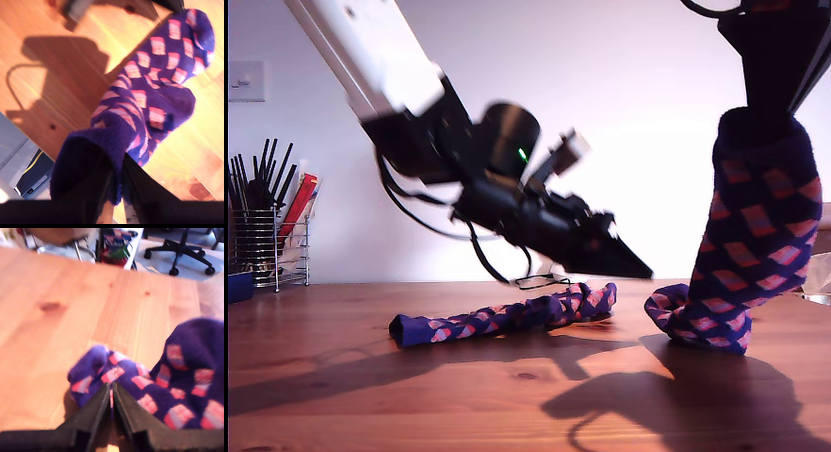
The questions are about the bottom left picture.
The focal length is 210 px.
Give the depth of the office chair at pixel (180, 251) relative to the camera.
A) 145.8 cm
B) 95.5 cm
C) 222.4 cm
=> C
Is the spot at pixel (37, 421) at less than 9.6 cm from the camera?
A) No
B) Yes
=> A
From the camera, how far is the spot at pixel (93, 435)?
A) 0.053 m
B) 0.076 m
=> B
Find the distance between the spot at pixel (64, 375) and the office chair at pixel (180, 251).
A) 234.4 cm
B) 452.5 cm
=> A
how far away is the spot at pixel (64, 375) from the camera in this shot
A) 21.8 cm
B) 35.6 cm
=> A
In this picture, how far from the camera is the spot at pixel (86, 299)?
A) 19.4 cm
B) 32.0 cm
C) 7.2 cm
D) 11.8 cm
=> B
